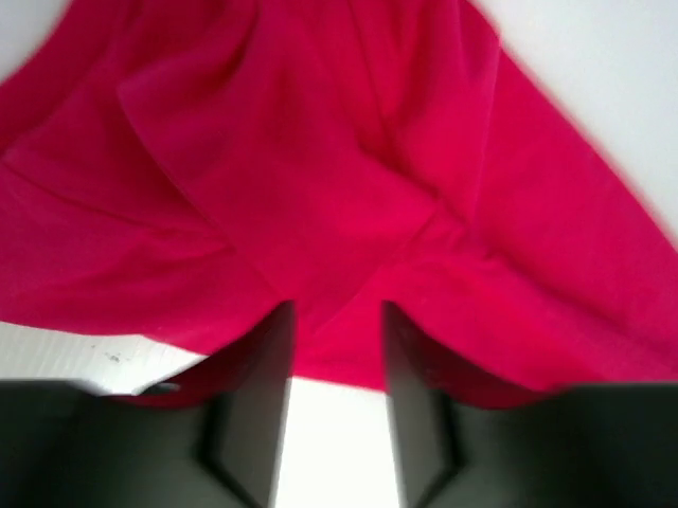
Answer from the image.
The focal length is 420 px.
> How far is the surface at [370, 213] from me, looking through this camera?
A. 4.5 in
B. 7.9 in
B.
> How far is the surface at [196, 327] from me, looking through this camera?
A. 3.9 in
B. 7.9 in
B.
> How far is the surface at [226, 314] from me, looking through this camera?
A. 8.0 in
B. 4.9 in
A.
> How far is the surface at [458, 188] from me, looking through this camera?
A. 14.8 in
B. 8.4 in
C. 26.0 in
B.
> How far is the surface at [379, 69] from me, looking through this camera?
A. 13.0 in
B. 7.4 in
B.
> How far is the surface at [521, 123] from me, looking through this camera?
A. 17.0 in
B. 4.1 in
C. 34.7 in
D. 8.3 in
D.
